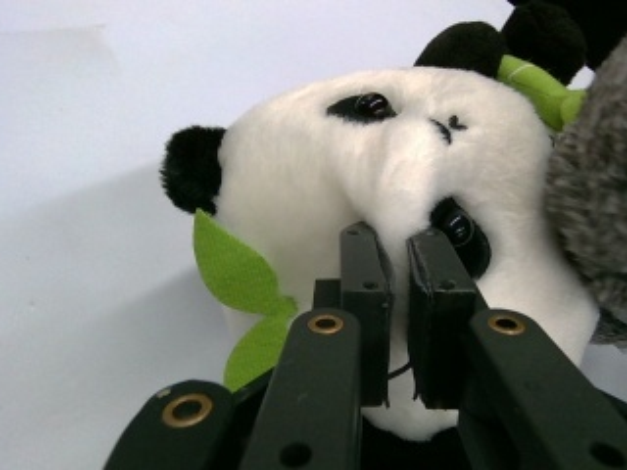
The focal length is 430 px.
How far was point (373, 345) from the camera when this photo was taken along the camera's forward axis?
0.263 feet

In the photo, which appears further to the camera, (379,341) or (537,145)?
(537,145)

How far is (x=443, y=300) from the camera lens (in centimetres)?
7.5

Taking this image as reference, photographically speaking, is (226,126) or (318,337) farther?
(226,126)

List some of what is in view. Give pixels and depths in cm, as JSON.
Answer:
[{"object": "white muzzle", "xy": [398, 196], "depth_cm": 9.6}]

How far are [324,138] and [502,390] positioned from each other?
0.092m

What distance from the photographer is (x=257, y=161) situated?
138mm

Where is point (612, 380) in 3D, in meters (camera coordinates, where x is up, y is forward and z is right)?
(-0.085, 0.229, 0.173)

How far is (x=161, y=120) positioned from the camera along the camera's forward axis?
9.62 inches

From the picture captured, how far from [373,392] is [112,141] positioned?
7.92 inches

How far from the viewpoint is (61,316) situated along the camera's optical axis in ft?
0.578

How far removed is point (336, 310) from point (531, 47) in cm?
17.6

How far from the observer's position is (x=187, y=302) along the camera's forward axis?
192mm

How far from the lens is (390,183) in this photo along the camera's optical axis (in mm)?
97

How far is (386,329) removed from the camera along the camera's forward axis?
0.262ft

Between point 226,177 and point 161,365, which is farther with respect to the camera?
point 161,365

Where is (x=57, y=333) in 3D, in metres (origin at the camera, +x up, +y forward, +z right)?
(-0.038, 0.172, -0.098)
